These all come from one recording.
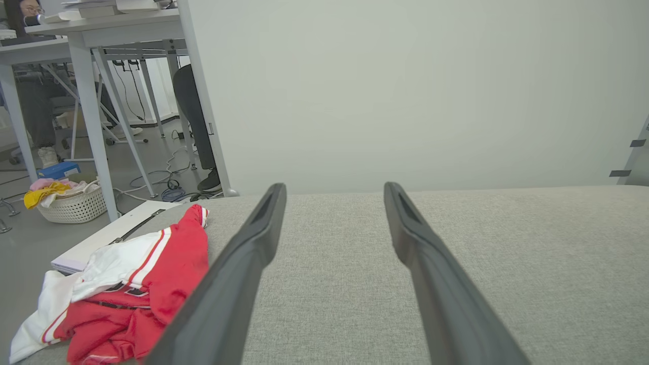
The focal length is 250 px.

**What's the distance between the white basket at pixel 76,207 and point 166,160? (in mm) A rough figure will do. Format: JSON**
{"value_mm": 757}

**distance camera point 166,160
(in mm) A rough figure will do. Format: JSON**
{"value_mm": 1758}

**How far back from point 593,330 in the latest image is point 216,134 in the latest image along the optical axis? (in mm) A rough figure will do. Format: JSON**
{"value_mm": 485}

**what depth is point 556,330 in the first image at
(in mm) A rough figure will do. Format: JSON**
{"value_mm": 217}

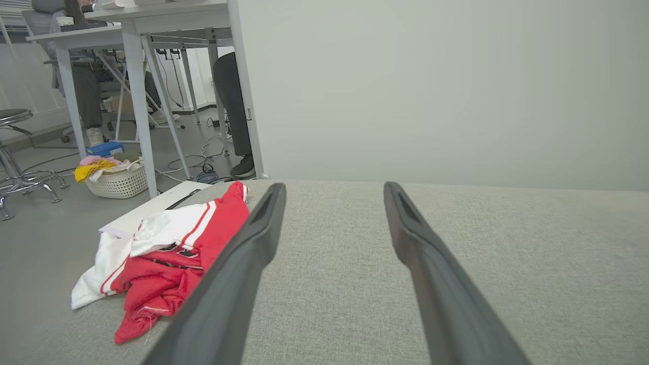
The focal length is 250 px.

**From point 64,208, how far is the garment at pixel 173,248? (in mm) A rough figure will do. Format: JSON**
{"value_mm": 1432}

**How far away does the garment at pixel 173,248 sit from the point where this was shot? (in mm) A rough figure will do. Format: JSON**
{"value_mm": 275}

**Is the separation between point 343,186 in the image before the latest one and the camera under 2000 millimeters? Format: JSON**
{"value": true}

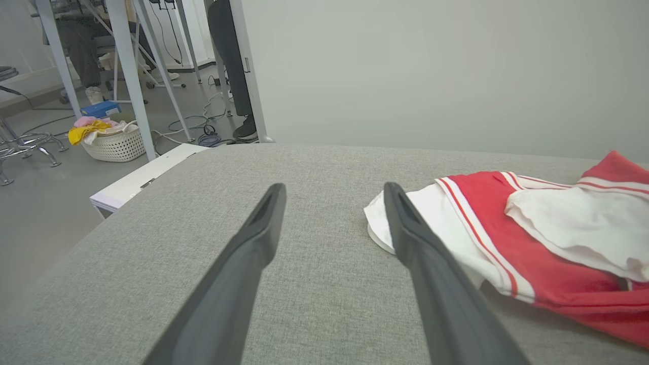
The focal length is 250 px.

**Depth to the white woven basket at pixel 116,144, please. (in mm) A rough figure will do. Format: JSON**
{"value_mm": 1078}

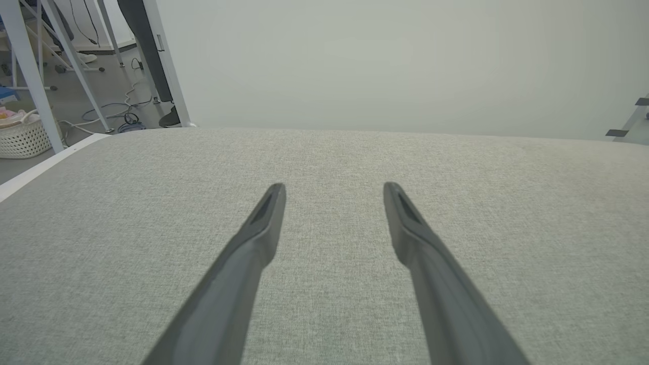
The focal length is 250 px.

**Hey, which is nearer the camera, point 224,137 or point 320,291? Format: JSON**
{"value": "point 320,291"}

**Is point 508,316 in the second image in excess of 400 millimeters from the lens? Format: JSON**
{"value": false}

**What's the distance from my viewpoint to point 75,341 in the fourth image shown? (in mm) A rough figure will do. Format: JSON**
{"value_mm": 145}

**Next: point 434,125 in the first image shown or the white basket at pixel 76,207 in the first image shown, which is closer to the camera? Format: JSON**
{"value": "point 434,125 in the first image shown"}

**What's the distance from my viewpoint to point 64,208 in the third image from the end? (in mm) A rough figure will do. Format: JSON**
{"value_mm": 1167}

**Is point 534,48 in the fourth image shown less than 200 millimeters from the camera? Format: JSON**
{"value": false}

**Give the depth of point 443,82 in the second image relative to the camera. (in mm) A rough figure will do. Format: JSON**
{"value_mm": 586}

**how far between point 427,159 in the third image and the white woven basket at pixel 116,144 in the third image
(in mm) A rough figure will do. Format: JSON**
{"value_mm": 1304}

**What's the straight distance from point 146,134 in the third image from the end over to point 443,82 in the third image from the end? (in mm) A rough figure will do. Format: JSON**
{"value_mm": 1078}

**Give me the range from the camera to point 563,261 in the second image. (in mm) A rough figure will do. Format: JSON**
{"value_mm": 272}

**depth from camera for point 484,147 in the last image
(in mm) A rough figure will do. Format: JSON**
{"value_mm": 363}

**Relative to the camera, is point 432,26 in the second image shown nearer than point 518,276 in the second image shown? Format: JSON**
{"value": false}

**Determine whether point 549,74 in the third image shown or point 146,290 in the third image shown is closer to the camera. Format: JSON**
{"value": "point 146,290 in the third image shown"}

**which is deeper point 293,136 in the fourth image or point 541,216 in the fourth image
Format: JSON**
{"value": "point 293,136 in the fourth image"}

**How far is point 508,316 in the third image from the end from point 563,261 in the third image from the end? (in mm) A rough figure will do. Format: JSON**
{"value_mm": 119}

